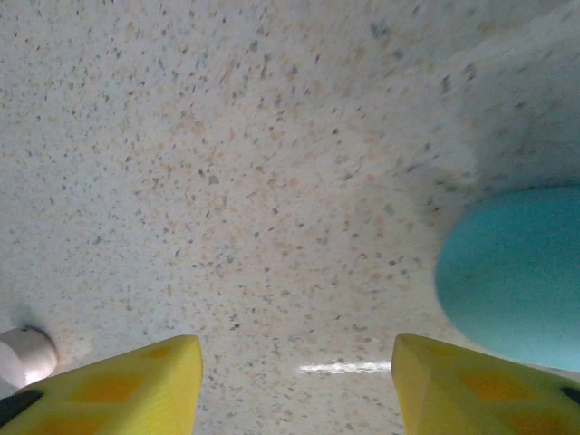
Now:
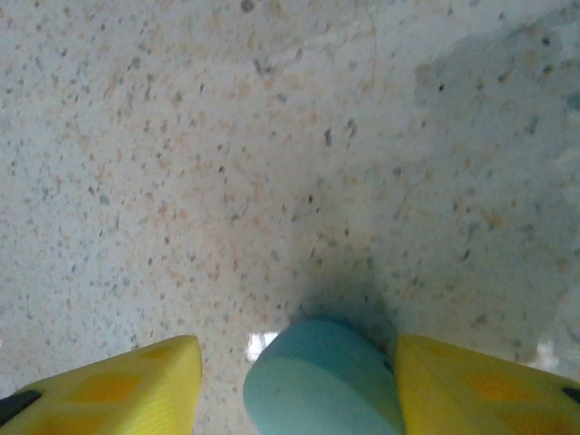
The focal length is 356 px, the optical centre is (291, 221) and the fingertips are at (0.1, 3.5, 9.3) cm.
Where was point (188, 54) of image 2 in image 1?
[306, 30]
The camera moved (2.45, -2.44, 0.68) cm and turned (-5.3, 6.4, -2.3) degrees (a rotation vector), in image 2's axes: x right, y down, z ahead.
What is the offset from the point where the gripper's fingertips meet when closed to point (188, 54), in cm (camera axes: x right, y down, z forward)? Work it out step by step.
Match in image 1: (306, 30)
Lens distortion: small
With the camera's turn undone = (306, 30) rotated by (5.3, -6.4, 2.3) degrees = (275, -15)
Shift in x = 275 − 188 = 87 px
Pixels from centre = 275 − 291 = -16 px
Depth = (focal length × move right − pixels from centre × move ahead) / shift = (356 × 2.45 − (-16) × 0.68) / 87 = (872.2 − (-10.88)) / 87 = 883.08 / 87 = 10.2 cm
Right of the camera = (x − centre x) × depth / focal length = (188 − 291) × 10.2 / 356 = -3.0 cm
Down from the camera = (y − centre y) × depth / focal length = (54 − 221) × 10.2 / 356 = -4.8 cm
Offset = (right, down, depth) − fingertips = (-3.0, -4.8, 10.2) − (0.1, 3.5, 9.3) = (-3.1, -8.3, 0.9) cm
Between the fingers? no
